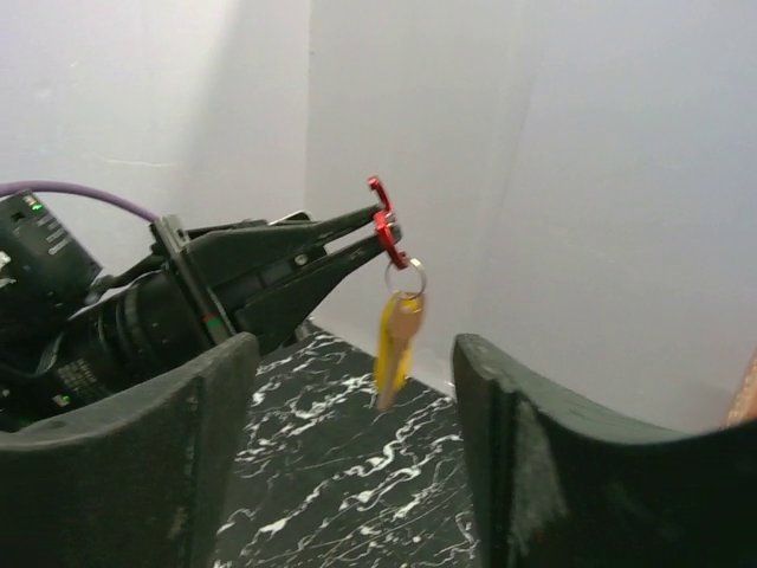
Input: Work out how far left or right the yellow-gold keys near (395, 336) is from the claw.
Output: Relative to the jaws, the side-to-side position of the yellow-gold keys near (395, 336) is 15 millimetres right.
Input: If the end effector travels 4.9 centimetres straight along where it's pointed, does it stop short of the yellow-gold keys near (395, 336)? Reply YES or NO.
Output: NO.
